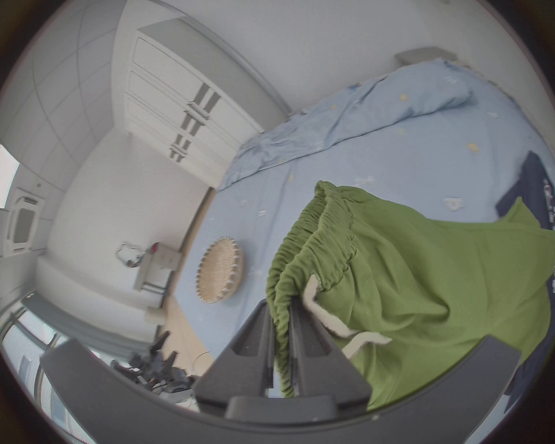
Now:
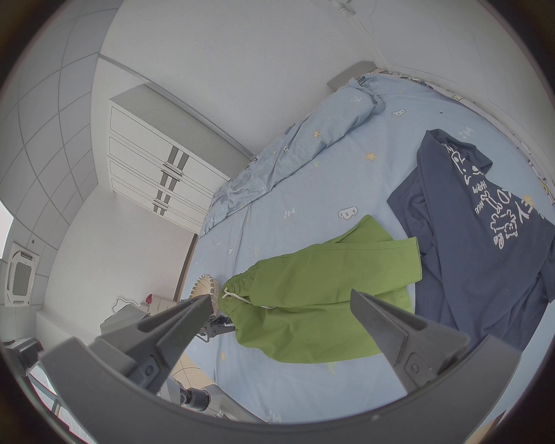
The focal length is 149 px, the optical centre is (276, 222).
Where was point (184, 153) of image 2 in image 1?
[214, 93]
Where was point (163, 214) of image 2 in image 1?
[180, 161]
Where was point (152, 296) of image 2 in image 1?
[158, 244]
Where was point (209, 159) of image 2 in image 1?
[243, 104]
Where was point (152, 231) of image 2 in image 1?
[165, 179]
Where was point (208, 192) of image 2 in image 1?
[234, 143]
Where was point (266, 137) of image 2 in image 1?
[312, 94]
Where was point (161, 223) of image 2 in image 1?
[176, 171]
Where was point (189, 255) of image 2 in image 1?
[201, 209]
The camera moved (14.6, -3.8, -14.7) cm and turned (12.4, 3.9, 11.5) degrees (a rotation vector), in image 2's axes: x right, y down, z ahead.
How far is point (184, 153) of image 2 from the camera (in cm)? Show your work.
Match in image 1: (214, 93)
Lens distortion: too large to triangulate
Depth by eye ~ 119.9 cm
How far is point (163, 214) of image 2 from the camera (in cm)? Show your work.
Match in image 1: (180, 161)
Lens distortion: too large to triangulate
Depth by eye ~ 204.6 cm
